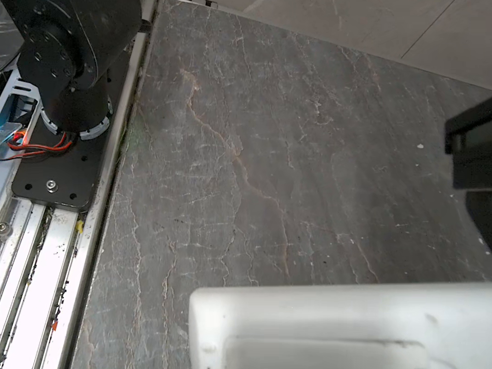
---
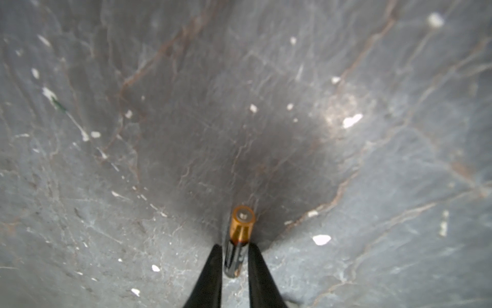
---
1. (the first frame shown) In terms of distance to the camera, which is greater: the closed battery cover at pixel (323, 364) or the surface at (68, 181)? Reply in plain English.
Between the closed battery cover at pixel (323, 364) and the surface at (68, 181), the greater distance from the camera belongs to the surface at (68, 181).
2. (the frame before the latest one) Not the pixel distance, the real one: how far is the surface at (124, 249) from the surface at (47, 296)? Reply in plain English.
The distance from the surface at (124, 249) to the surface at (47, 296) is 7.4 cm.
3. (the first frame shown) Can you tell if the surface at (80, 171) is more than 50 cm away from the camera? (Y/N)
N
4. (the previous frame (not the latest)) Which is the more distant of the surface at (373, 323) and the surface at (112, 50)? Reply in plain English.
As for the surface at (373, 323) and the surface at (112, 50), the farther away is the surface at (112, 50).
